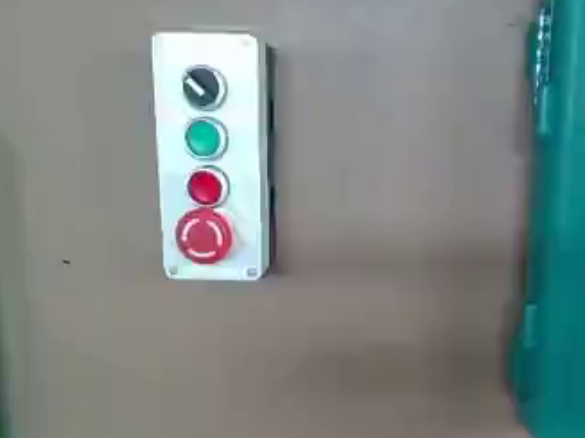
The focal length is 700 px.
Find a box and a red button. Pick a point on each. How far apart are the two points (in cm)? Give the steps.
Box: pixel (210, 157), depth ≈ 47.6 cm
Red button: pixel (203, 237), depth ≈ 47.9 cm
Difference in the image plane ≈ 5.5 cm
Depth difference = 47.9 - 47.6 = 0.3 cm
Distance = sqrt(difference in the image plane^2 + depth difference^2) = sqrt(5.5^2 + 0.3^2) = 5.5 cm
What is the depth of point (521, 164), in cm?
54.9
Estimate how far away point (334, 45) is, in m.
0.524
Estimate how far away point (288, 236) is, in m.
0.565
